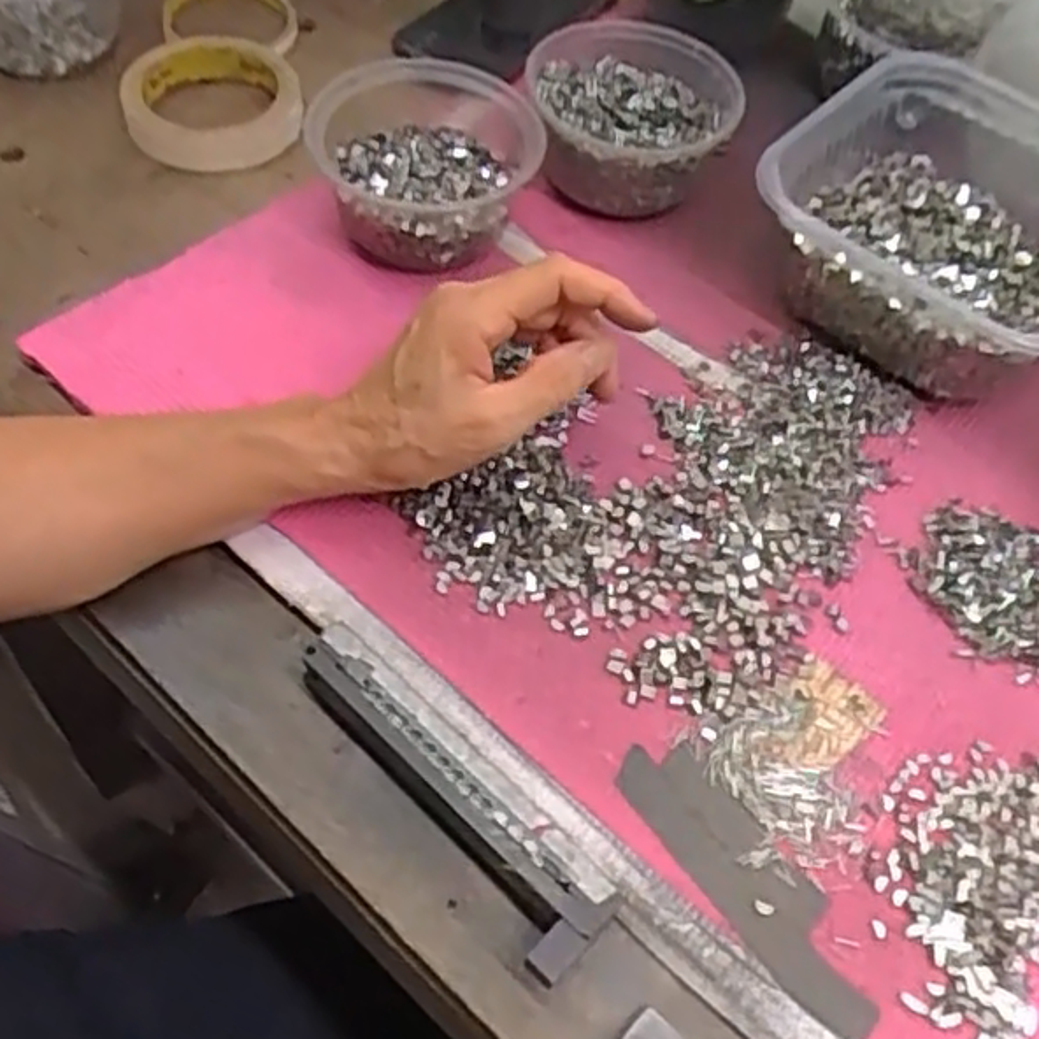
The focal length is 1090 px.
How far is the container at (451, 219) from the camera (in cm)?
57.2
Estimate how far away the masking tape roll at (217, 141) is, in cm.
63.4
